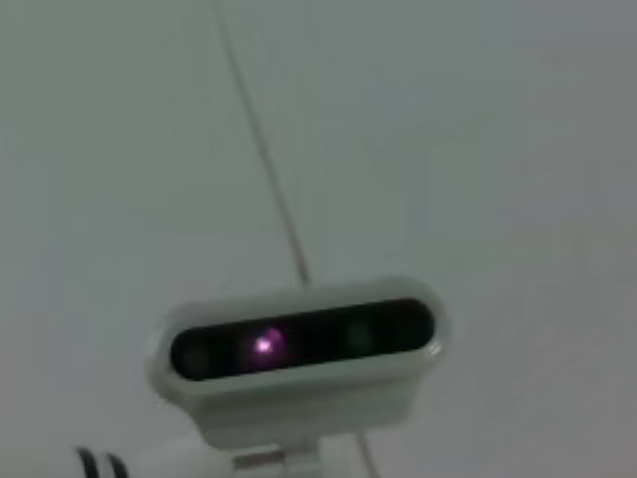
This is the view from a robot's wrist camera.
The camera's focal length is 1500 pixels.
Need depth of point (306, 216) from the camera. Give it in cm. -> ~85.6 cm
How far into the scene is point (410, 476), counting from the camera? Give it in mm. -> ~858 mm
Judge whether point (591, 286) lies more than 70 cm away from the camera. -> yes
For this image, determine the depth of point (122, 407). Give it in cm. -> ~84.0 cm
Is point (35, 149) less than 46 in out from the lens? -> yes
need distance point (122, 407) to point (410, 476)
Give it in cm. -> ~16.5 cm
